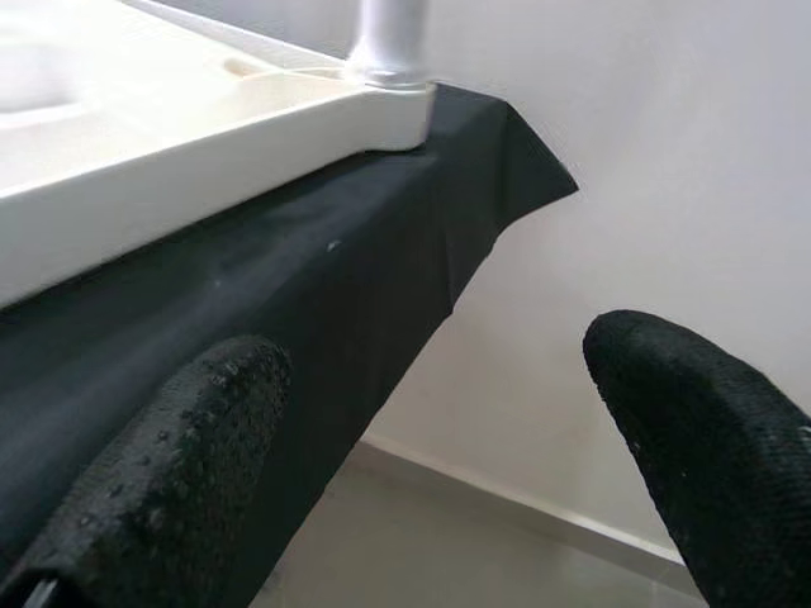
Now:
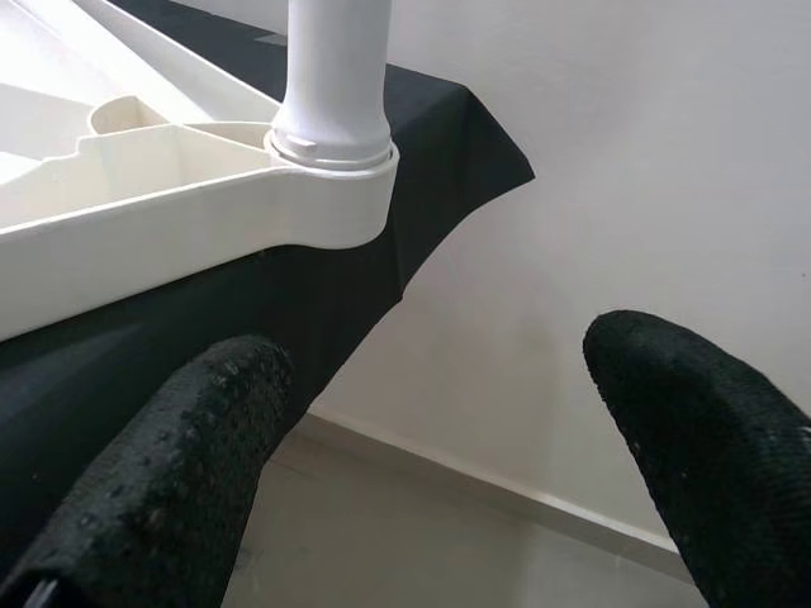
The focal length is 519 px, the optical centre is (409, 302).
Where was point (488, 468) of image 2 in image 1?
[513, 488]
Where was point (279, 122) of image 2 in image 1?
moved
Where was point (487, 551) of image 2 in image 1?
[515, 577]
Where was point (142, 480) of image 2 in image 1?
on the gripper
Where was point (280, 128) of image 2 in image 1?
moved
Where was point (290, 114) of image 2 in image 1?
moved
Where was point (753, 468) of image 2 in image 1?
on the gripper
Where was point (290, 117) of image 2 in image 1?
moved
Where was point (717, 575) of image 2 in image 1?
on the gripper
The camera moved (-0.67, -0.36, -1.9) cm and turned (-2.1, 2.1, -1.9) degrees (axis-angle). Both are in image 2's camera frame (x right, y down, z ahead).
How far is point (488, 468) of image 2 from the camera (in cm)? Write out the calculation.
In image 1: (513, 488)
Lens distortion: small
With the camera's turn undone = (513, 488) rotated by (2.1, -2.1, 1.9) degrees = (486, 469)
Parallax in x = 486 - 488 = -2 px, too small to triangulate
Depth ~ 88.3 cm
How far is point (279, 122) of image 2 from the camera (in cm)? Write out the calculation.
In image 1: it moved, so can't triangulate
Depth ~ 23.2 cm
